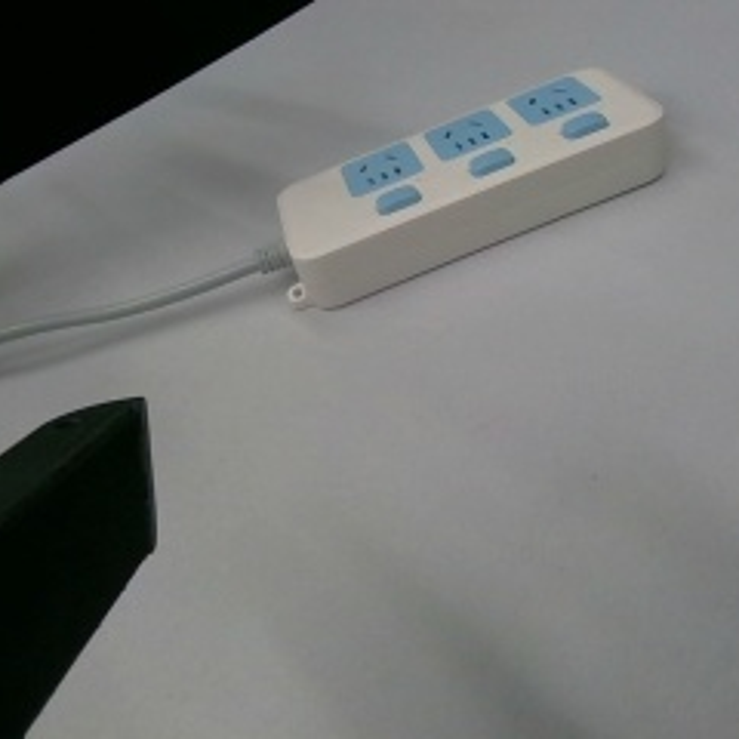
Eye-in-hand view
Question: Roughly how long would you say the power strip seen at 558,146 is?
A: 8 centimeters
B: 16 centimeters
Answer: B

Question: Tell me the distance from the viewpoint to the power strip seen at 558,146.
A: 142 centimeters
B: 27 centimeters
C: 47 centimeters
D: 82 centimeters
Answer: B

